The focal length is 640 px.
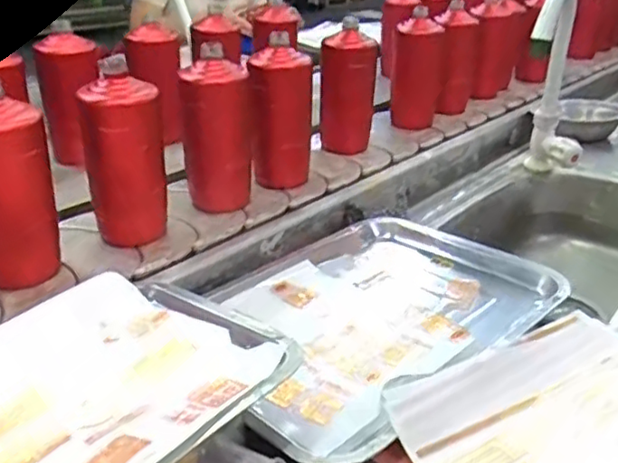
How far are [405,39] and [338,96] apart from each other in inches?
8.90

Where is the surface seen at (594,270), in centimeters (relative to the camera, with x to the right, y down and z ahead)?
(41.3, 5.7, 92.2)

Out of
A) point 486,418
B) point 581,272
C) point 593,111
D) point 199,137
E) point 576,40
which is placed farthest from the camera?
point 576,40

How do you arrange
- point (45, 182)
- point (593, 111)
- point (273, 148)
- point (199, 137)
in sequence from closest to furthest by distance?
point (45, 182)
point (199, 137)
point (273, 148)
point (593, 111)

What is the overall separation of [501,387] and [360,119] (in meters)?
0.573

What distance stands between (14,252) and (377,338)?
359mm

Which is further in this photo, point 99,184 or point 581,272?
point 581,272

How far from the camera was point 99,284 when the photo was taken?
21.90 inches

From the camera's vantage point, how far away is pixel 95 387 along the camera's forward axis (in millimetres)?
447

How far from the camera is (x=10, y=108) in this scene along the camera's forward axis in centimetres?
57.8

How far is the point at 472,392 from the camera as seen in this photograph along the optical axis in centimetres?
48.0

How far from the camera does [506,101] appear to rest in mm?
1232

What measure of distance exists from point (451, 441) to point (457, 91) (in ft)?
2.864

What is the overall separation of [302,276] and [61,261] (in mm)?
254

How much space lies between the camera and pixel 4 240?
610 mm

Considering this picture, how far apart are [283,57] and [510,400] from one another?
508mm

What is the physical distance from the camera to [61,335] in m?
0.502

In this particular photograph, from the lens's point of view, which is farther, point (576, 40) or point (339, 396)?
point (576, 40)

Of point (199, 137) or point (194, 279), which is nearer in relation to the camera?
point (194, 279)

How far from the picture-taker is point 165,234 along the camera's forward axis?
72.9 centimetres

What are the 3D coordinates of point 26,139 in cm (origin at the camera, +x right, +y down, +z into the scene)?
(-25.8, -8.4, 58.3)

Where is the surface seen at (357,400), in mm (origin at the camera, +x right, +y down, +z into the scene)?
(39, 135, 509)

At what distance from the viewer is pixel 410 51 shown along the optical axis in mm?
1120
